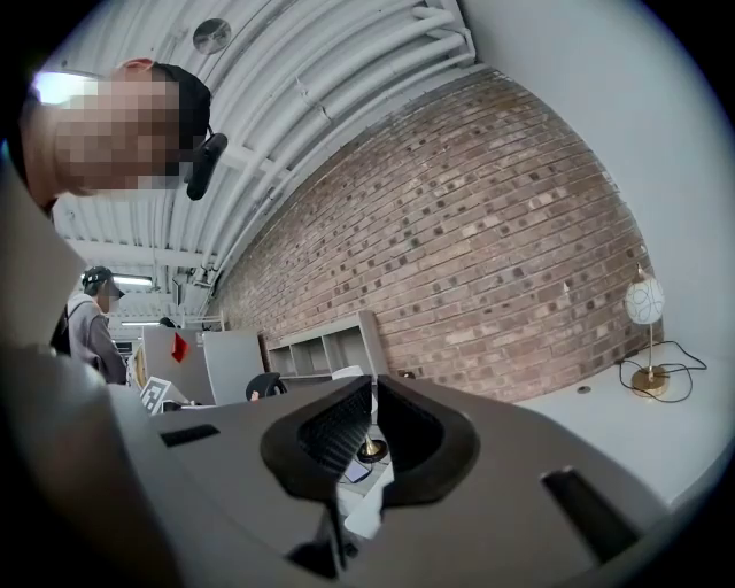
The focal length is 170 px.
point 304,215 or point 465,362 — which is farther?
point 304,215

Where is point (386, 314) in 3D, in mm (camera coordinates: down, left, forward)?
(109, -72, 855)

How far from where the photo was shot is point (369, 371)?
87.1 centimetres

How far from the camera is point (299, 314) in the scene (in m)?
1.212

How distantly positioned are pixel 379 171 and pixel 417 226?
446mm

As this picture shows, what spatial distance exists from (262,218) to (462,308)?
193.8 cm

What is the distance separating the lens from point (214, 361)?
1.048 m

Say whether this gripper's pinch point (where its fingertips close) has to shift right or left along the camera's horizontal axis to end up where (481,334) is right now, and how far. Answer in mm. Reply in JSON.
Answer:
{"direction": "right", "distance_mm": 452}

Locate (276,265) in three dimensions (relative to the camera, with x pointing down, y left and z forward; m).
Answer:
(-0.230, 0.837, 1.408)

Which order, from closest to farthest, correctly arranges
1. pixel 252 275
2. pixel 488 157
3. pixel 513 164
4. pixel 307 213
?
pixel 513 164
pixel 488 157
pixel 307 213
pixel 252 275

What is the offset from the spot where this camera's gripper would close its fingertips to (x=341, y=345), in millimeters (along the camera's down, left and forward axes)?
(245, 163, 842)

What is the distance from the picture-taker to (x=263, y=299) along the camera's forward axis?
1517 millimetres

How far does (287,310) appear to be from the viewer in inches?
50.88

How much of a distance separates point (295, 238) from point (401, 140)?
1.006 metres

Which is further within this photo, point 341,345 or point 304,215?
point 304,215

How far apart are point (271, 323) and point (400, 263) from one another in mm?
1266

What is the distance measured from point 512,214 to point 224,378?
2.086 meters

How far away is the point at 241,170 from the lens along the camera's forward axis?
110.4 cm

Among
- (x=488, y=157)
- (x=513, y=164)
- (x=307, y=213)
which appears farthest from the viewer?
(x=307, y=213)

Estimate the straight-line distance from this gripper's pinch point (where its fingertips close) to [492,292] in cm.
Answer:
70.5

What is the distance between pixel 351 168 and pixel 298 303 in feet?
3.339

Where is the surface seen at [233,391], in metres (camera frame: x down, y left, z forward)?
(0.802, 1.119, 1.082)

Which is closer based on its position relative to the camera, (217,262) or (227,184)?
(227,184)

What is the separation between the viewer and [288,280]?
1294 millimetres

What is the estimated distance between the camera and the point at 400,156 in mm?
837

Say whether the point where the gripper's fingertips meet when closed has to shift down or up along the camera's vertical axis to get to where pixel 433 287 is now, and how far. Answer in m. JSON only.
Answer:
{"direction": "up", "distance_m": 0.072}

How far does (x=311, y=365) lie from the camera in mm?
1080
